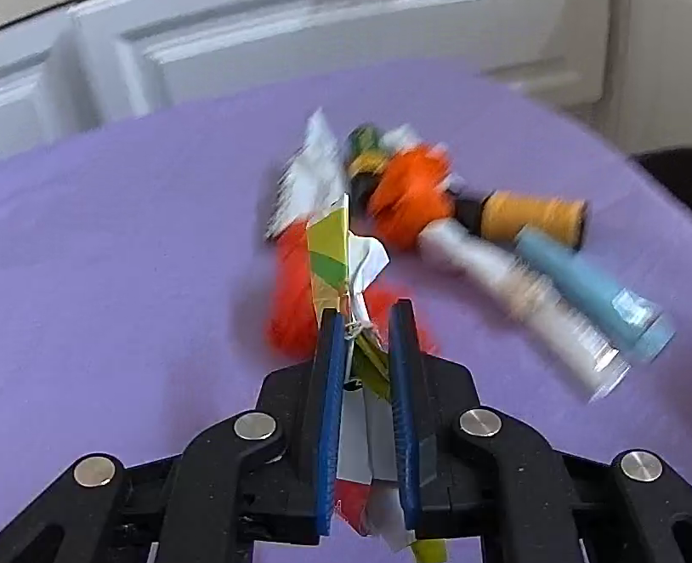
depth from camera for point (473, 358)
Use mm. 213 mm
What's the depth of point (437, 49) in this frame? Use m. 0.655 m
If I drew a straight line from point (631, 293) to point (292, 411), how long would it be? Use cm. 19.1 cm
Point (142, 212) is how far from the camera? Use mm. 330 mm
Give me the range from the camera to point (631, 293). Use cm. 21.6 cm
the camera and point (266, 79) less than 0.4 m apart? nope
